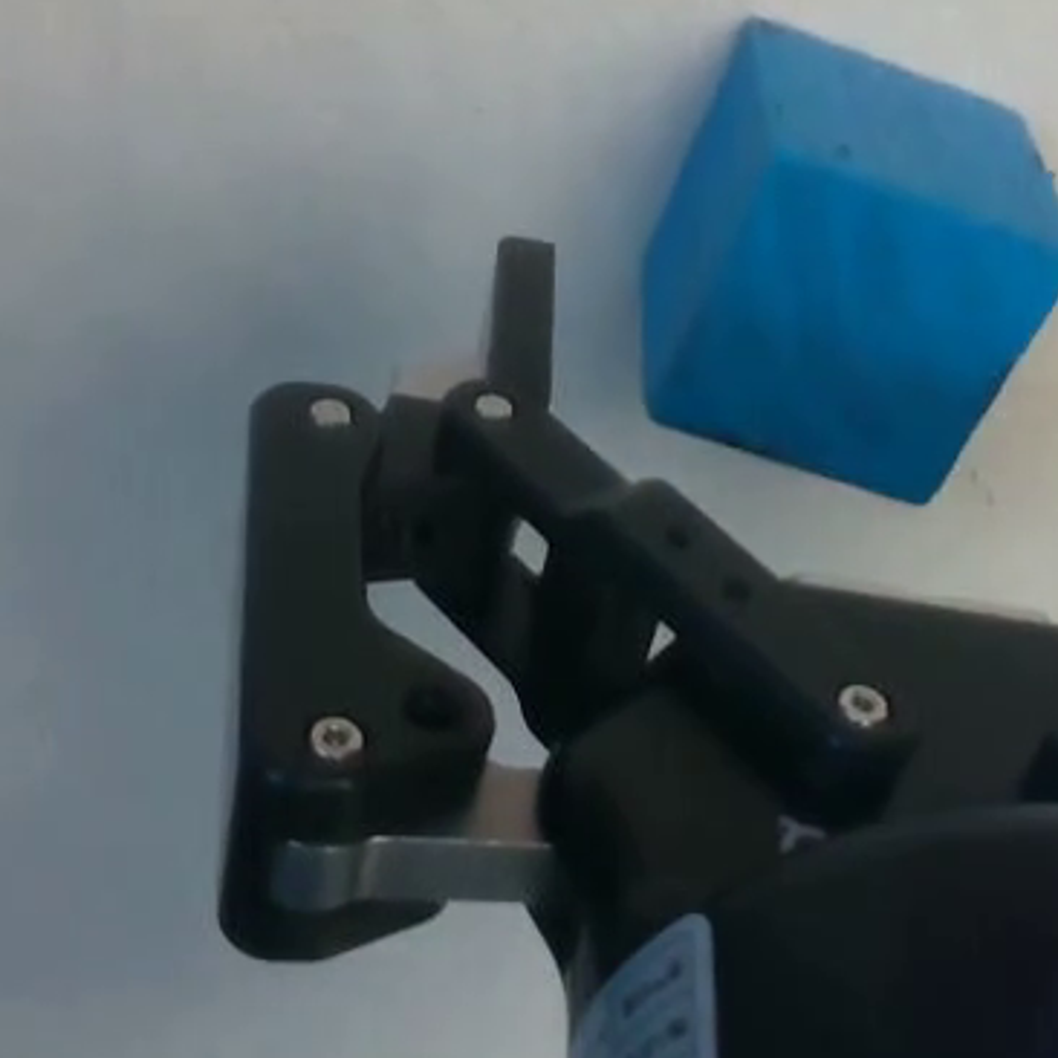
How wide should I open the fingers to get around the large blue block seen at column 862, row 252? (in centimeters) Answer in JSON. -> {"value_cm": 6.3}
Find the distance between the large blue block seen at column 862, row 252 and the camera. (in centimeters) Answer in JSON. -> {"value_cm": 25.5}
